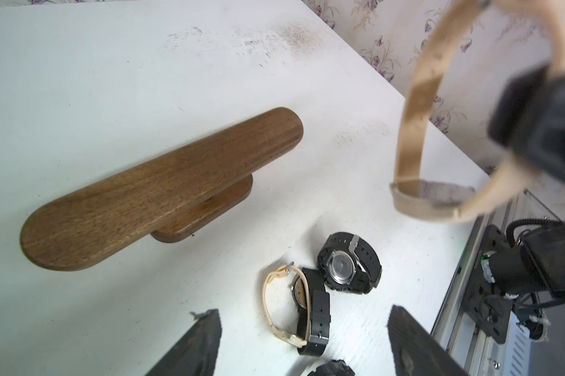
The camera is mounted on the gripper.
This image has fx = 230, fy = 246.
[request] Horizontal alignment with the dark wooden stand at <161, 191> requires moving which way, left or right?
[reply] Left.
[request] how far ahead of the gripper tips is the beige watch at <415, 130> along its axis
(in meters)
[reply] ~0.036m.
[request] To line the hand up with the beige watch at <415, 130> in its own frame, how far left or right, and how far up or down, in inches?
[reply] Right: 1.8in, then up: 2.6in.
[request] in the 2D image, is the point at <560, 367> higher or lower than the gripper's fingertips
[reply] Lower.
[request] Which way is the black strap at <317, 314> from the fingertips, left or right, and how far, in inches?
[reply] Right: 0.5in.
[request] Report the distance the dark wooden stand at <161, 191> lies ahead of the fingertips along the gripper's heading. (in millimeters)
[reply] ~105mm.
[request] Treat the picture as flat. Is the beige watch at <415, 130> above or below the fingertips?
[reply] Above.
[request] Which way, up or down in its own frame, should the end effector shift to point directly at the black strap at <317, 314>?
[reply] Down.
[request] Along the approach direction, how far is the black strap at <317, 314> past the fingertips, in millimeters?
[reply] ~92mm.
